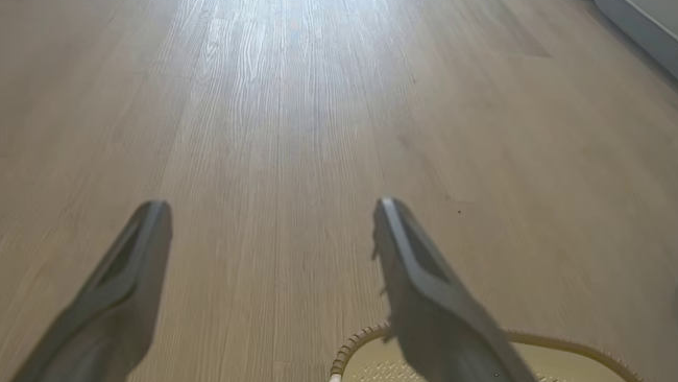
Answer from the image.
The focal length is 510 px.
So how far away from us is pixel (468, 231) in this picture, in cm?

It's about 83.6 cm away.

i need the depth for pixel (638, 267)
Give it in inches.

The camera is 33.2 in from pixel (638, 267).

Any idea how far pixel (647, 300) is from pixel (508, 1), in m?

My estimate is 1.181 m.

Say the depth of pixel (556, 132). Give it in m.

I'd say 1.107 m.

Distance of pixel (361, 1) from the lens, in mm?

The depth is 1490 mm.

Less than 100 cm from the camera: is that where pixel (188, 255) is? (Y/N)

Y

